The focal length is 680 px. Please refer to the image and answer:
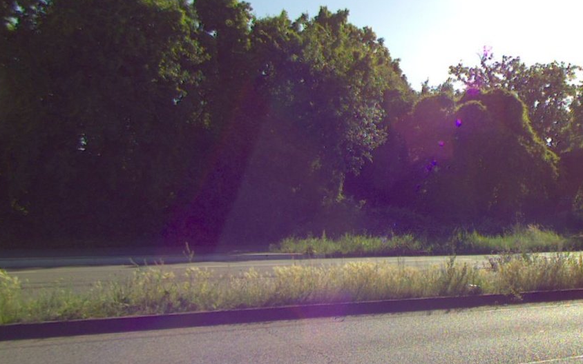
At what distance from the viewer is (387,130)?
43440 mm

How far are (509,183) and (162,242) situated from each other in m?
17.6

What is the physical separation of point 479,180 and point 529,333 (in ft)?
92.5

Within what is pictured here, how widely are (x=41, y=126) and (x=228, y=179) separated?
705 cm

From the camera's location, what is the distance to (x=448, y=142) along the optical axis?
3404 cm

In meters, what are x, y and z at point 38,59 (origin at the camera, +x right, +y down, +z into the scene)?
(-8.77, -4.15, 26.11)

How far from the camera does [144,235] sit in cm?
2849

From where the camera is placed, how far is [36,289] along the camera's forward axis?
1441cm

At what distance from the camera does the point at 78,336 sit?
8118 mm

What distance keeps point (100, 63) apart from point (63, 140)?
9.56ft

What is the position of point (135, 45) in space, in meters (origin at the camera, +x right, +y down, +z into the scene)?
(-5.36, -4.65, 25.56)

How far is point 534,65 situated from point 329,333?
50477 millimetres

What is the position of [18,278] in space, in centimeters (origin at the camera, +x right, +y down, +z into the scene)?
(-648, 227, 1776)

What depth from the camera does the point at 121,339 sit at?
828 cm

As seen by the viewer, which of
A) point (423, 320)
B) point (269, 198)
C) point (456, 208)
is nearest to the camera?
point (423, 320)

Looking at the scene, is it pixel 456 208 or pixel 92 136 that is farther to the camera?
pixel 456 208

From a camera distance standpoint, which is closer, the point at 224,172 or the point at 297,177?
the point at 224,172

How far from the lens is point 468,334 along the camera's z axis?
816 centimetres

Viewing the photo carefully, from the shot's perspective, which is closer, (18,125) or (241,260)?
(241,260)

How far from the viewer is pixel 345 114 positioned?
29938mm

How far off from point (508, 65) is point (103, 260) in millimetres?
44324

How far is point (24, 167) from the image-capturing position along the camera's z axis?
25.1m

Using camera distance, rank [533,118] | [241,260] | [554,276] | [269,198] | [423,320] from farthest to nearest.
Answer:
[533,118], [269,198], [241,260], [554,276], [423,320]
